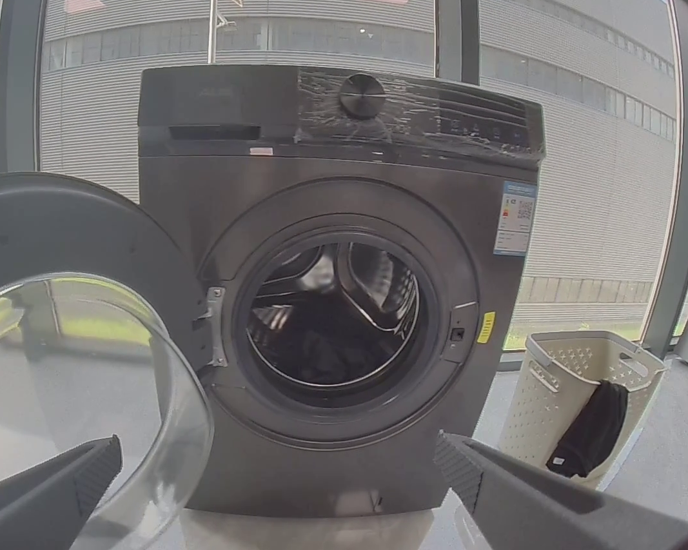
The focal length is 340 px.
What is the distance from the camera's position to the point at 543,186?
1187 mm

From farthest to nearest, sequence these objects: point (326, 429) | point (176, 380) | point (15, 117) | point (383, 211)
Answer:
point (15, 117) → point (326, 429) → point (383, 211) → point (176, 380)

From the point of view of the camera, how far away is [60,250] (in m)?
0.218

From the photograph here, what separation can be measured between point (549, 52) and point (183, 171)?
1.328 meters

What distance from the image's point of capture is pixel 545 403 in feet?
2.435

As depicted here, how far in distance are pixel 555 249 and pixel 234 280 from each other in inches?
51.69

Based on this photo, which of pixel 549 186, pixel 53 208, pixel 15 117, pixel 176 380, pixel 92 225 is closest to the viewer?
pixel 53 208

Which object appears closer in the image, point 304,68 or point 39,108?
point 304,68

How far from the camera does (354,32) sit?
947mm

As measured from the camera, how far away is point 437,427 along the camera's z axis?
0.594 m

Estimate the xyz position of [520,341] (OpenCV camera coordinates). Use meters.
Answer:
(0.769, 0.281, 1.394)

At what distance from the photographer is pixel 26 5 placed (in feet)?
1.978

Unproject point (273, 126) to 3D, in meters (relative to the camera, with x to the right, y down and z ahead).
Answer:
(-0.083, -0.187, 0.391)

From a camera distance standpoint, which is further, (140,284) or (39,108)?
(39,108)

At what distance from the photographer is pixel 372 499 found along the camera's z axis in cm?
63.0

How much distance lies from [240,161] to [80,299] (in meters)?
0.260

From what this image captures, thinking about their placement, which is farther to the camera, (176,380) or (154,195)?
(154,195)

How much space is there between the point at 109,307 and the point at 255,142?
268mm

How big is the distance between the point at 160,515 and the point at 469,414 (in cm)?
53.8

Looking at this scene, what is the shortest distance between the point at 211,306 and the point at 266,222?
148mm

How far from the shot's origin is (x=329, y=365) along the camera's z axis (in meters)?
0.635

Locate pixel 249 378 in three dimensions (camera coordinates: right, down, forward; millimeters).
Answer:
(-147, 166, 506)

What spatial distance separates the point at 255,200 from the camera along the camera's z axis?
42.5 cm
